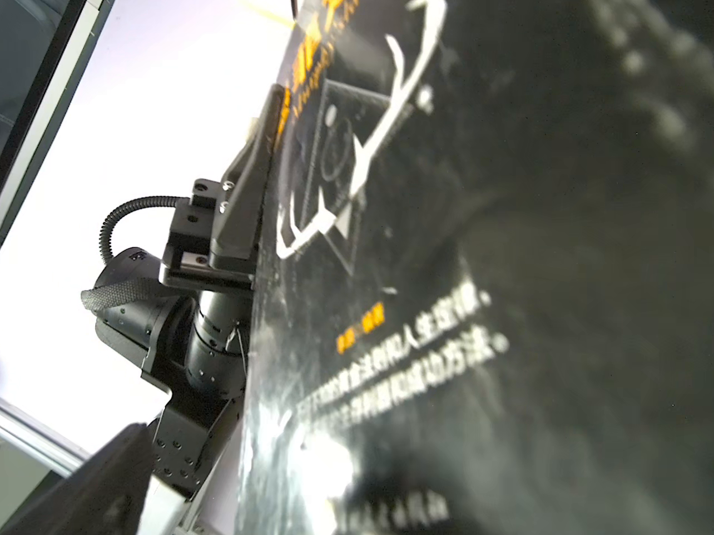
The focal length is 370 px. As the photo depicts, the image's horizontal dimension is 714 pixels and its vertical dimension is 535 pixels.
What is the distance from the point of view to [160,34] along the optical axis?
65.5 centimetres

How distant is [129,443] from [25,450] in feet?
2.704

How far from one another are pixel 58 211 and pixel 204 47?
410 millimetres

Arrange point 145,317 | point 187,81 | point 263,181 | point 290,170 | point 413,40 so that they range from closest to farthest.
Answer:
point 413,40 → point 290,170 → point 263,181 → point 145,317 → point 187,81

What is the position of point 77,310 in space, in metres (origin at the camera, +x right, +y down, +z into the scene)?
(-0.529, 0.075, 0.672)

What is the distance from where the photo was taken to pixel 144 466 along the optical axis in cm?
9.5

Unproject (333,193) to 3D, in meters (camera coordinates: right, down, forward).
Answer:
(-0.006, -0.018, 0.096)

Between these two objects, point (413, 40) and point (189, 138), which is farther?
point (189, 138)

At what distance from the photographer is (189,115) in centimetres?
66.3

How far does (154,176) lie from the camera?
26.30 inches

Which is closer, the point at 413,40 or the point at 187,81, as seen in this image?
the point at 413,40

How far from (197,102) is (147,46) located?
0.148 metres

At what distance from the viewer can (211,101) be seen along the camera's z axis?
2.172 ft

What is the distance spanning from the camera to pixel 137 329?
25.5 cm

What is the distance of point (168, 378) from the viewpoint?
272 mm

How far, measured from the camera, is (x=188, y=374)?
10.65 inches

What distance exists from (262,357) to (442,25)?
100mm
